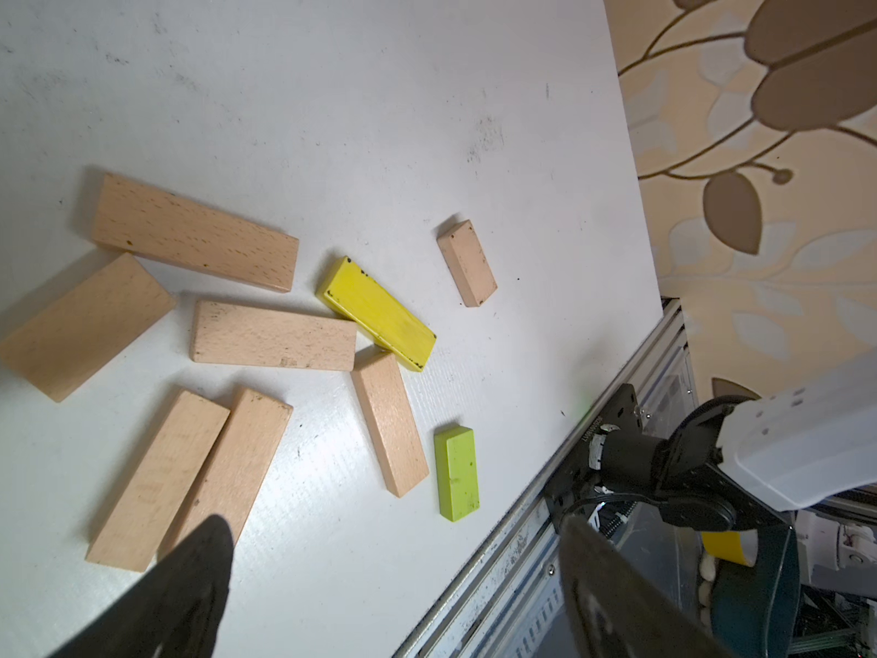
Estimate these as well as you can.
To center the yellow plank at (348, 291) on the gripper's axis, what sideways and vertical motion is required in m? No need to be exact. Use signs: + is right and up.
[-0.03, 0.01]
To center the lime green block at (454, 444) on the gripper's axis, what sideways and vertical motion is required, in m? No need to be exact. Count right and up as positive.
[0.04, -0.11]
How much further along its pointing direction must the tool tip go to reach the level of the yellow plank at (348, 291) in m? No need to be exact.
0.15
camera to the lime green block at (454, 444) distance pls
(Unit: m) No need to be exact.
0.27
